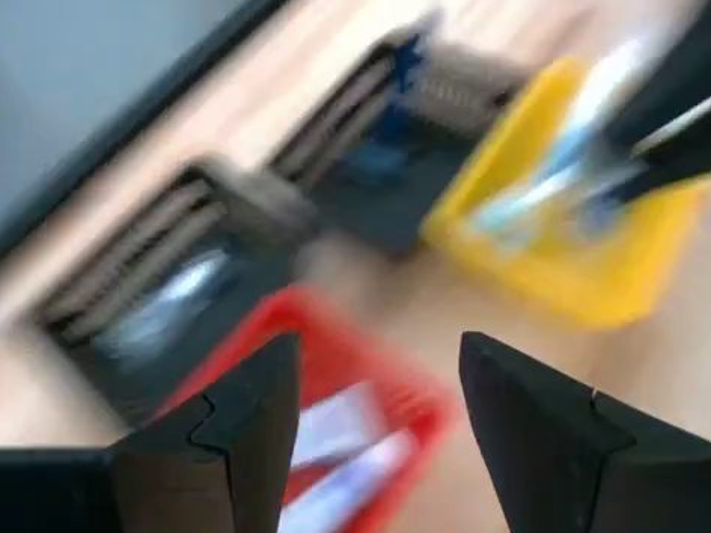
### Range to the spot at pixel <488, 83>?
13.2 inches

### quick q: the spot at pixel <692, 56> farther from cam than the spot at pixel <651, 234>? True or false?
False

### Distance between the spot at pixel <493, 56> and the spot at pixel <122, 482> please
18.0 inches

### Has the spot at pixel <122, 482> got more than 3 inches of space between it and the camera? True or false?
False

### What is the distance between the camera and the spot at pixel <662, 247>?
10.3 inches

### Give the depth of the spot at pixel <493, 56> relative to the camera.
16.8 inches

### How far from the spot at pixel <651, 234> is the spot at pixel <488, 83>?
5.6 inches

